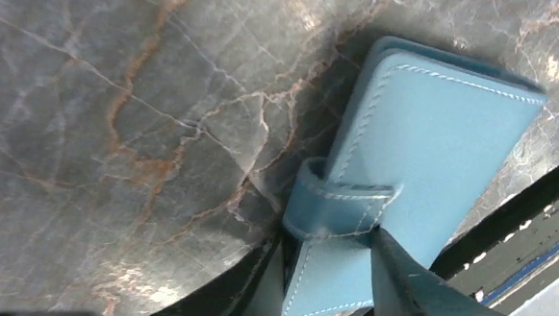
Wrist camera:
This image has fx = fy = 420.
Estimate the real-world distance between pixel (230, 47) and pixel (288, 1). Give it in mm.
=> 18 millimeters
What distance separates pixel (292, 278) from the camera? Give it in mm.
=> 136 millimeters
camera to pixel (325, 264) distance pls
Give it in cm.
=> 13.8 centimeters
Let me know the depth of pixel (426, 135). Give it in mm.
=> 120 millimeters
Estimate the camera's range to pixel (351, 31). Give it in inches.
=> 4.5 inches
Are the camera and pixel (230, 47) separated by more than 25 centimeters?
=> no
